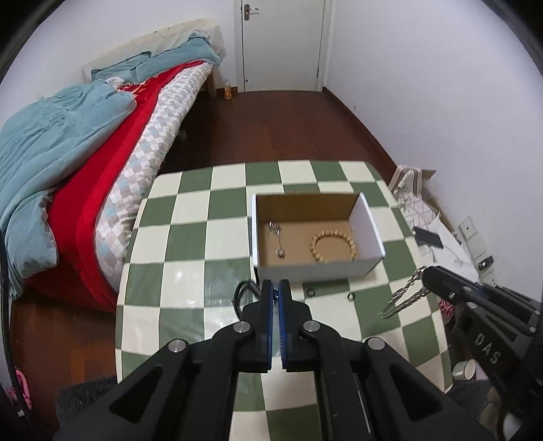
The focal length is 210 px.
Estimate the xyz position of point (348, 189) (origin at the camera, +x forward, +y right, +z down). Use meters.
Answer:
(0.433, 0.165, -0.090)

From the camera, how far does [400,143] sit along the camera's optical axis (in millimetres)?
1011

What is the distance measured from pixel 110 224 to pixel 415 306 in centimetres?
62.8

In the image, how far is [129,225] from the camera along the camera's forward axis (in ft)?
1.297

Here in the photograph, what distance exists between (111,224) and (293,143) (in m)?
1.203

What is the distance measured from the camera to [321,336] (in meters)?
0.067

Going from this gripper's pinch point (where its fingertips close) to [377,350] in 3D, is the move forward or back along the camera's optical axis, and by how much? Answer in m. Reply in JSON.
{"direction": "back", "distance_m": 0.074}

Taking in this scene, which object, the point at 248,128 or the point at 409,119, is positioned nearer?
the point at 409,119

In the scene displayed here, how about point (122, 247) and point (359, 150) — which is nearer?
point (122, 247)

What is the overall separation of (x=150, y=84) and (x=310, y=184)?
132.9cm

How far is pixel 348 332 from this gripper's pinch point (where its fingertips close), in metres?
0.213

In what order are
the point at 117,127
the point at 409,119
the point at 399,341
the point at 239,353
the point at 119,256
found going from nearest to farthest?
the point at 239,353 → the point at 399,341 → the point at 119,256 → the point at 117,127 → the point at 409,119

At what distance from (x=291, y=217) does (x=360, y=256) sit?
0.461 ft

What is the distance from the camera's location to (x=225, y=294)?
0.301 metres

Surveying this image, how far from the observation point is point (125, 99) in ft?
1.822

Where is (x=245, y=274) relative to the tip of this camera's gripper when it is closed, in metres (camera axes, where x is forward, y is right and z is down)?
(0.191, -0.044, 0.034)

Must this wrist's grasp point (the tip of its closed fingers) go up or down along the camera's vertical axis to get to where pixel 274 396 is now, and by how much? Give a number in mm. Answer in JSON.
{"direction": "down", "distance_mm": 191}

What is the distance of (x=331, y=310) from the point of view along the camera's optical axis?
0.290 metres

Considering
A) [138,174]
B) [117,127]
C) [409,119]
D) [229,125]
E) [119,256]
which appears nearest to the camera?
[119,256]

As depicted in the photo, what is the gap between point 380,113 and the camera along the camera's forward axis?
1123 mm

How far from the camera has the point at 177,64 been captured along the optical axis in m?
1.150

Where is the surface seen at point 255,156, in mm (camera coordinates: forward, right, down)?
(1208, -111, -451)

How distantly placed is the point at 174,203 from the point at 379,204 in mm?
441

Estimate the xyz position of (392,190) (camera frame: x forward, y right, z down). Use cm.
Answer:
(75.2, 49.2, -16.8)

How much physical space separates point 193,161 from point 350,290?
3.927 ft

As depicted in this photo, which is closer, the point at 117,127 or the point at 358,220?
the point at 358,220

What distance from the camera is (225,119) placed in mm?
1507
